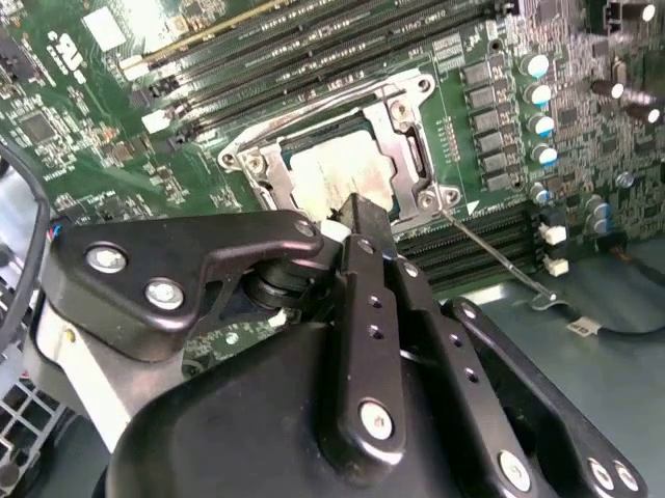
**Question:** Which object, the spot at pixel (449, 55) or the thin socket lever at pixel (507, 263), has more distance to the camera?
**Answer:** the thin socket lever at pixel (507, 263)

**Question:** From this vantage point, how far off is the spot at pixel (374, 189) in cm? Round it.
**Answer:** 19cm

**Question:** please estimate depth for the spot at pixel (470, 97)
Measure in cm. Round it.
**Answer:** 17cm

**Question:** Is the spot at pixel (459, 432) or is the spot at pixel (451, 219) the farther one from the camera?
**Answer:** the spot at pixel (451, 219)

**Question:** The spot at pixel (500, 451) — depth in cm? Round it.
**Answer:** 7cm

**Question:** For this image, determine the depth of the spot at pixel (384, 398). Measure in cm. Round it.
**Answer:** 7cm

